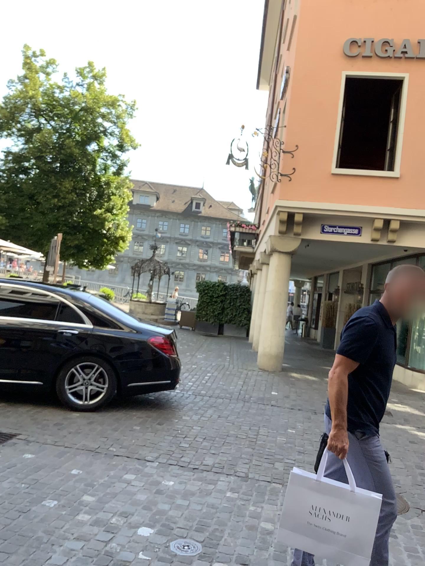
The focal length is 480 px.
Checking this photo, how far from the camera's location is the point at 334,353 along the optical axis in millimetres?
2350

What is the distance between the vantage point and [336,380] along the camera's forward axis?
7.65ft

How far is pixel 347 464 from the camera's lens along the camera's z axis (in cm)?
230

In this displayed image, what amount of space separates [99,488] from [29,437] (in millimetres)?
1371

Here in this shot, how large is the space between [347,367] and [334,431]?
319 mm

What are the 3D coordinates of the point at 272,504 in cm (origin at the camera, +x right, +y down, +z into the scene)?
(44, 167, 357)

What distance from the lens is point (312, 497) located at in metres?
2.20

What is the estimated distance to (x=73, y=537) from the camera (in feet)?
9.16

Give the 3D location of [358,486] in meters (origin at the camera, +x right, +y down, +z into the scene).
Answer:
(0.70, 0.99, 2.29)

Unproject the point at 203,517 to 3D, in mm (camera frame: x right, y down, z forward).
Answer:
(-67, 1618, 3254)

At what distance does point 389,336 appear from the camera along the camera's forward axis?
246 cm

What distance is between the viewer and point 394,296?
7.84 ft

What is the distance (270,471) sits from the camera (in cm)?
425

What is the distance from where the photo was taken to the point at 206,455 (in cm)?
453
